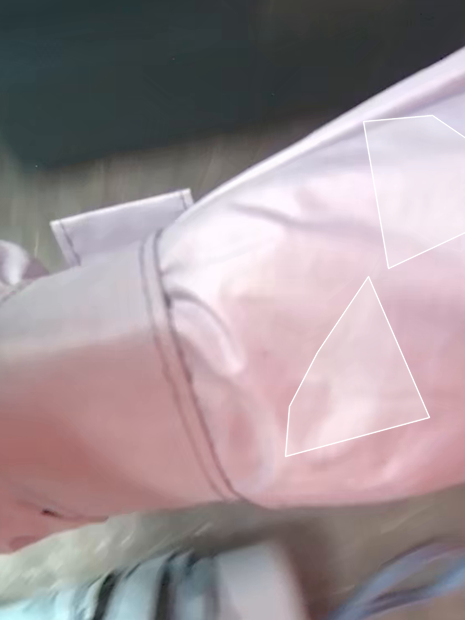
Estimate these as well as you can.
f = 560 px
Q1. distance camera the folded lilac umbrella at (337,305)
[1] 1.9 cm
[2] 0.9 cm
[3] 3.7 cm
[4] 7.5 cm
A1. 4

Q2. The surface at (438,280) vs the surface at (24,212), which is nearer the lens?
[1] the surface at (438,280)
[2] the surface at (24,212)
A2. 1

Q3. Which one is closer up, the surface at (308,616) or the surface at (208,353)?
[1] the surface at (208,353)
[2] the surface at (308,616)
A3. 1

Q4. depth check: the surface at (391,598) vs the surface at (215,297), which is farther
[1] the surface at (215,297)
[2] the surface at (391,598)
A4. 2

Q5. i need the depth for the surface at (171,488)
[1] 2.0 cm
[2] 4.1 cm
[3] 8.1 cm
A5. 3

